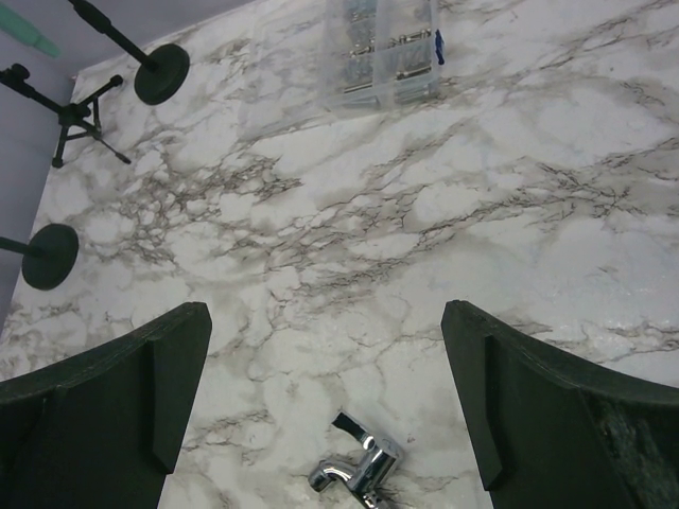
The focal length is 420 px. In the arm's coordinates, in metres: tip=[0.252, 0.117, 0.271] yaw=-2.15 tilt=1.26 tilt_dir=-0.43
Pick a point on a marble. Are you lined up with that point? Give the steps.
Marble: pixel (517, 195)
Spot straight below the gripper: (458, 370)
Error right in the image ≈ 0.073 m
Error up in the image ≈ 0.155 m
Image right, in the arm's axes = (cos(yaw), sin(yaw)) = (cos(-2.15), sin(-2.15)) = (-0.547, -0.837)
Image up, in the arm's axes = (-sin(yaw), cos(yaw)) = (0.837, -0.547)
Move = error right × image right + error up × image up = 0.073 × (-0.547, -0.837) + 0.155 × (0.837, -0.547) = (0.090, -0.146) m
Target = tip + move = (0.252, 0.117) + (0.090, -0.146) = (0.342, -0.029) m
Distance to move = √(0.090² + (-0.146)²) = 0.172 m
Lined up (within 0.02 m)? 0.172 ≥ 0.02, so no
